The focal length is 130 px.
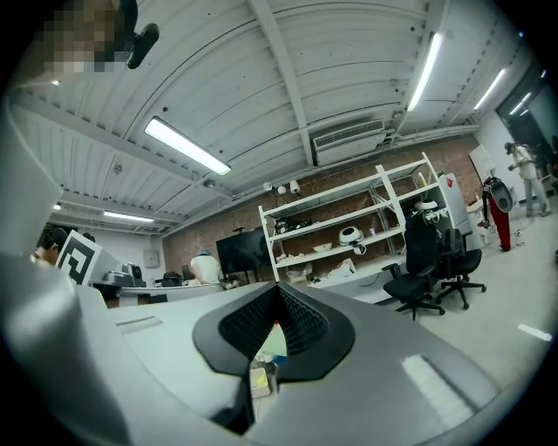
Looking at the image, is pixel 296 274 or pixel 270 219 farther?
pixel 270 219

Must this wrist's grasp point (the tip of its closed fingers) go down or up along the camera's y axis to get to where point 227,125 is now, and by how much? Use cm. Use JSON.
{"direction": "up", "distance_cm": 123.6}

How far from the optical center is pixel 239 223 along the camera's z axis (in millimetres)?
2900

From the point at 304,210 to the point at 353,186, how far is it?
3.180 feet

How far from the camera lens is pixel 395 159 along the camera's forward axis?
2063 mm

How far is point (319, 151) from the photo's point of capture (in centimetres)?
194.3

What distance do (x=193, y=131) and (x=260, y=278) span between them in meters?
2.778

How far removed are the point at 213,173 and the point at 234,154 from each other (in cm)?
54.8

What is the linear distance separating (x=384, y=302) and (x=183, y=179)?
363.4 centimetres

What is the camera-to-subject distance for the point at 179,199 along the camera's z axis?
2587 mm

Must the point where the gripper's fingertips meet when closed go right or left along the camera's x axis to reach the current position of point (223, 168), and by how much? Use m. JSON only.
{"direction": "left", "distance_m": 0.765}

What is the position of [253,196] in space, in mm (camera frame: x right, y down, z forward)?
(-578, -467, 2846)

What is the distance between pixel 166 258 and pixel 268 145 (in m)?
4.843

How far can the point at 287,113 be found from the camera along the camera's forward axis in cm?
147.2

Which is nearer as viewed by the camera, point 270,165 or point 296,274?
point 296,274

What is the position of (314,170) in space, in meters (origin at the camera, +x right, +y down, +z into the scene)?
(0.681, -0.924, 2.438)

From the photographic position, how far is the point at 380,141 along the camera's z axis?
185.3cm

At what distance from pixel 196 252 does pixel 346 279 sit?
11.693ft

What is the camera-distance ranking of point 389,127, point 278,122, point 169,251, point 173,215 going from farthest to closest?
point 169,251
point 173,215
point 389,127
point 278,122

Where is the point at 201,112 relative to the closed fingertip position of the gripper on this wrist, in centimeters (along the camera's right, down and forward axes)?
(-87.8, -125.0, 102.2)

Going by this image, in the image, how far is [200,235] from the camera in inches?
126.99

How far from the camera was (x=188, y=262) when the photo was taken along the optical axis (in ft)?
10.605

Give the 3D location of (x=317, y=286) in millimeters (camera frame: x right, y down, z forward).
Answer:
(538, 966, 1680)

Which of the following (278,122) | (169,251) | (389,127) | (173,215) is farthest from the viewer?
(169,251)

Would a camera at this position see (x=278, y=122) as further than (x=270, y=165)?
No

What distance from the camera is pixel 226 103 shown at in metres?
1.130

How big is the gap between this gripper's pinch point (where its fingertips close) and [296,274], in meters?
1.879
